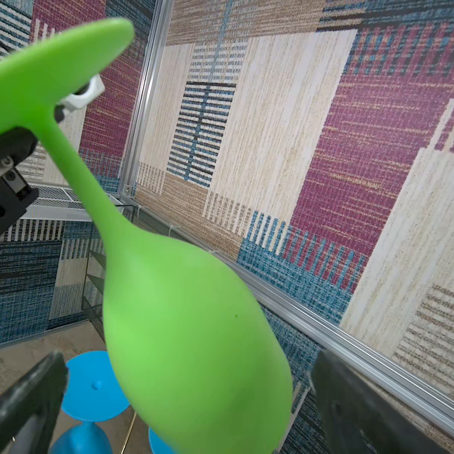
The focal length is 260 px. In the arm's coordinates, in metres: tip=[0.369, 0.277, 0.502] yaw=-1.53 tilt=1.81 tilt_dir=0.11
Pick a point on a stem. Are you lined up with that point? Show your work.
Stem: at (109, 220)
Where the gripper would land, going straight down: (187, 370)
Offset right in the image ≈ -0.043 m
Offset up in the image ≈ 0.011 m
Image right, in the arm's axes = (cos(yaw), sin(yaw)) = (cos(-1.53), sin(-1.53)) = (0.041, -0.999)
Image up, in the arm's axes = (-sin(yaw), cos(yaw)) = (0.999, 0.041)
Move = offset right * image right + offset up * image up = -0.043 * (0.041, -0.999) + 0.011 * (0.999, 0.041) = (0.009, 0.043) m
New position = tip + move = (0.369, 0.277) + (0.009, 0.043) = (0.378, 0.320) m
Distance to move = sqrt(0.009^2 + 0.043^2) = 0.044 m
Lined up (within 0.02 m)? 0.044 >= 0.02, so no
